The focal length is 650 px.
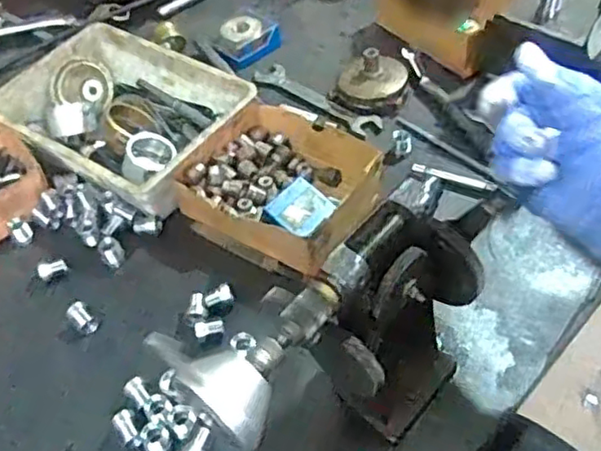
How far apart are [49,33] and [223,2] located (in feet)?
0.779

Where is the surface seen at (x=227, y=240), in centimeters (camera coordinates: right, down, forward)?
(-6.9, 1.5, 61.3)

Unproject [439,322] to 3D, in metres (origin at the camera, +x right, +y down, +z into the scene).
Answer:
(0.113, 0.079, 0.534)

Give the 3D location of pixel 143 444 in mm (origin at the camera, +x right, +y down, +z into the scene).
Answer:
(-114, 160, 476)

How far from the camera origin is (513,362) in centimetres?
50.9

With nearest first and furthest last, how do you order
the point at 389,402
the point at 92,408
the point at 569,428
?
the point at 389,402, the point at 92,408, the point at 569,428

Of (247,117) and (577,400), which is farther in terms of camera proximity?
(577,400)

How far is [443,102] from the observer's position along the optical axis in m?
0.697

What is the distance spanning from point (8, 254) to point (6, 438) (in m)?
0.187

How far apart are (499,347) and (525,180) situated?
16.5 centimetres

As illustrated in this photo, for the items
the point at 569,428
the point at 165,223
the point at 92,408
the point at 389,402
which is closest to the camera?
the point at 389,402

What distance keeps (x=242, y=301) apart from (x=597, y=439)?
30.88 inches

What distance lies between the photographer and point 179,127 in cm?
69.7

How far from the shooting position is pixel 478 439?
481 mm

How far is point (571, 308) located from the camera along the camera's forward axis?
1.787ft

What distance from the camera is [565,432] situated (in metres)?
1.094

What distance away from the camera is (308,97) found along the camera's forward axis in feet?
2.428

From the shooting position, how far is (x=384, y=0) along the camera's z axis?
80.3 centimetres

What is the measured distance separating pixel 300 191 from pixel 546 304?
9.14 inches

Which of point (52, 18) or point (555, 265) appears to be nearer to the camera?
point (555, 265)

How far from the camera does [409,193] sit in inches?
15.74

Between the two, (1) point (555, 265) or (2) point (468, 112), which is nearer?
(1) point (555, 265)

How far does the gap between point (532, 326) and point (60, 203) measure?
17.39 inches
